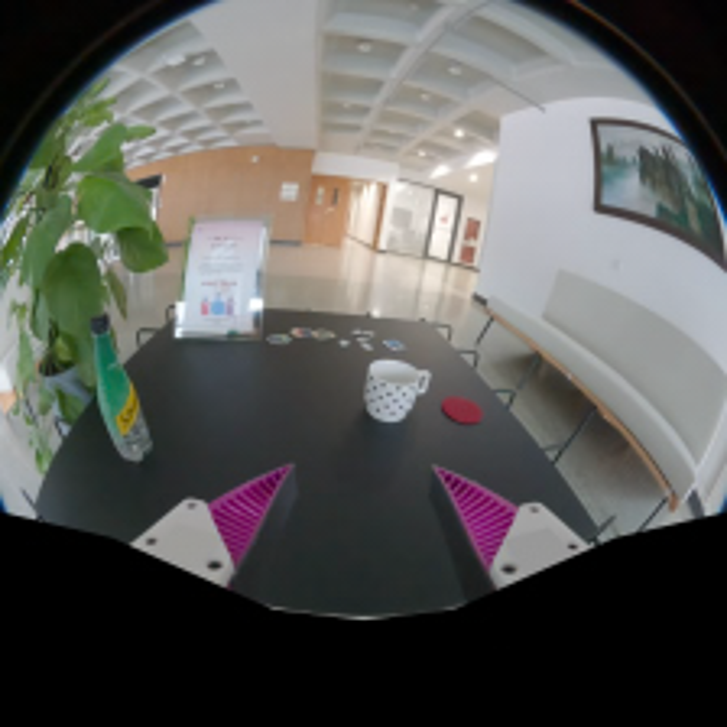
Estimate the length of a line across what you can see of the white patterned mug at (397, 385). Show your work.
Physical span: about 10.9 cm
Endpoints: (397, 361), (397, 420)
Span in the image = 420 - 361 = 59 px
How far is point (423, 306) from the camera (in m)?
2.965
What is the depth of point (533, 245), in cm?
244.4
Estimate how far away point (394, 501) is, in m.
0.335
